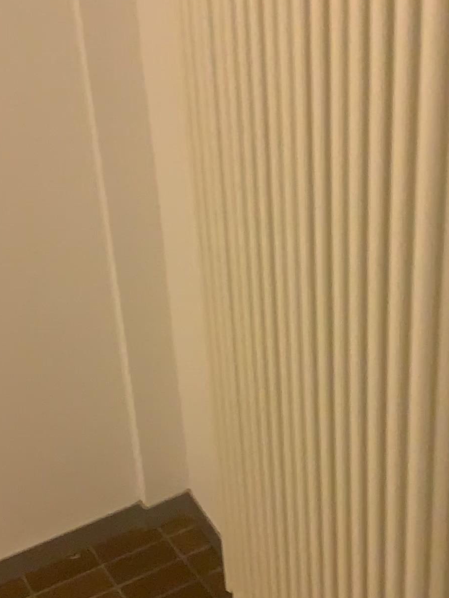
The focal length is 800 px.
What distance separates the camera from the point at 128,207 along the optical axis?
6.93 feet

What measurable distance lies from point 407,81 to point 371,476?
558 mm

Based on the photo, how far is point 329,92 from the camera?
1.03 m

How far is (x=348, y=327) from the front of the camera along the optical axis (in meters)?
1.11

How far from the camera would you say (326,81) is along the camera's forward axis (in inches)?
40.7

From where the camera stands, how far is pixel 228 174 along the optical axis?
1.39 meters

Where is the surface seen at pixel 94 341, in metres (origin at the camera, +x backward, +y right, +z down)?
(-2.18, -0.35, 0.12)

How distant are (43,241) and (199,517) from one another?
0.98 m

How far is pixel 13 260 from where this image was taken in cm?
200

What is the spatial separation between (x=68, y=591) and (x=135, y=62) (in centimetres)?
142

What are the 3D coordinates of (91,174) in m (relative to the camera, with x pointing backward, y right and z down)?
(-2.02, -0.34, -0.31)

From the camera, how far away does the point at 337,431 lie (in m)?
1.22

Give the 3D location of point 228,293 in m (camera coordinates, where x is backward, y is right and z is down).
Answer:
(-1.50, 0.01, -0.01)

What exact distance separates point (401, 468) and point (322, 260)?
0.31 meters

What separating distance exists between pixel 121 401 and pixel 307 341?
1.12 metres

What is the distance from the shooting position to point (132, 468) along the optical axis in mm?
2365

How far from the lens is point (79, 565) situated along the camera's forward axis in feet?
7.44

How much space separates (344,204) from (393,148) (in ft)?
0.47
